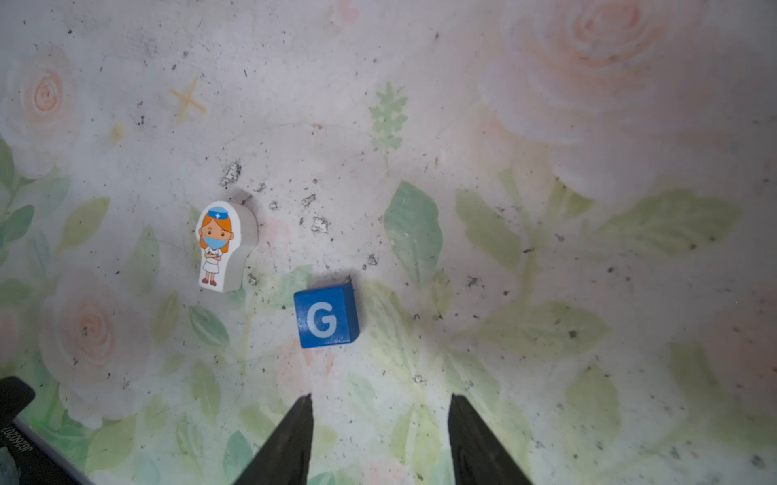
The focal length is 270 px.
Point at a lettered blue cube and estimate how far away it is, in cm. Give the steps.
Pixel: (327, 322)
Edge pixels: (322, 288), (331, 344)
Size in pixels = √((331 - 322)² + (344 - 288)²) = 57 px
True size ≈ 2.9 cm
Depth = focal length × true size / size in pixels = 270 × 2.9 / 57 = 13.7 cm
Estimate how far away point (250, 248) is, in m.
0.17
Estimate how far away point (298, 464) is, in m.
0.08
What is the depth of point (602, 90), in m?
0.13
